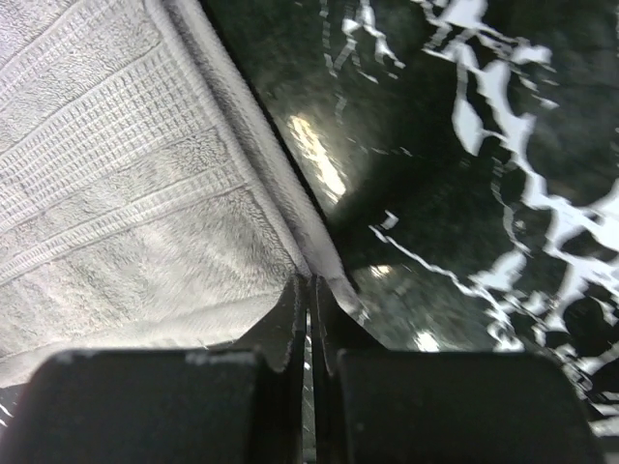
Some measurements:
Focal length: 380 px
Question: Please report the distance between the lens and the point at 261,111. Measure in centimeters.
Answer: 13.0

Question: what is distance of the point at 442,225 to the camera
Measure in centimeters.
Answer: 13.0

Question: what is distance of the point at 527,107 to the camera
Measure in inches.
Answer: 4.1

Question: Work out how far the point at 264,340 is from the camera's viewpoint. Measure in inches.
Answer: 3.3

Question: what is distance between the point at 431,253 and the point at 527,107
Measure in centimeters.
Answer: 5.6

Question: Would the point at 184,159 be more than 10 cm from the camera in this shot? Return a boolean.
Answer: true

